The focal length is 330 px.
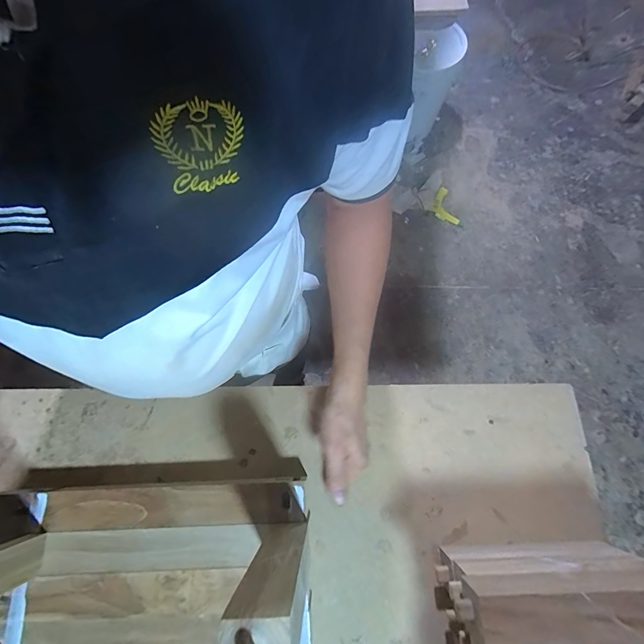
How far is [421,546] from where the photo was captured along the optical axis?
0.443 m

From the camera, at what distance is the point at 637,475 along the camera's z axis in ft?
3.793

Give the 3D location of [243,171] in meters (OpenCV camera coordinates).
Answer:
(-0.049, -0.093, 0.207)

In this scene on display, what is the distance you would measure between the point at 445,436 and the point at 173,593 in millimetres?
398

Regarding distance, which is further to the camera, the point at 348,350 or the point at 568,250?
the point at 568,250

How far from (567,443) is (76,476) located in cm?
69.8

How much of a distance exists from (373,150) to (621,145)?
2.162 m

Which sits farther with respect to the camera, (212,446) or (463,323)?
(463,323)

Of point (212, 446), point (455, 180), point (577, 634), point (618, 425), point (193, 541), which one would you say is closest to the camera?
point (577, 634)

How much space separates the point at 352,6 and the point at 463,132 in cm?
198.4

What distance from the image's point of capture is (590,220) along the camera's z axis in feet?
5.051

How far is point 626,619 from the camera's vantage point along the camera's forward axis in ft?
0.999

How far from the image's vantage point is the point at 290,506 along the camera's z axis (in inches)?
16.58

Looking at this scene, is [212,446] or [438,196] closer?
[212,446]

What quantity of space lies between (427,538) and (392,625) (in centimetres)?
10.9

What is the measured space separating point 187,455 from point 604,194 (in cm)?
200.6

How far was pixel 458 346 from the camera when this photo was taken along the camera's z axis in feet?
4.532

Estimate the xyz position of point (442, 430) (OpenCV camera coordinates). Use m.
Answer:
(0.175, 0.157, 0.483)

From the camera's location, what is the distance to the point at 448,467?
18.53 inches

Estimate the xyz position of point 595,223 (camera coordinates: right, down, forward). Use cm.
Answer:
(125.5, -45.4, 153.0)

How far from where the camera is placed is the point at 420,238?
1520 mm

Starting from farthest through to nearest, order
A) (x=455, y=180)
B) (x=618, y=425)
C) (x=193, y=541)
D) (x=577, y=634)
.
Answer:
(x=455, y=180), (x=618, y=425), (x=193, y=541), (x=577, y=634)

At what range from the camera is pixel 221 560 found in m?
0.404
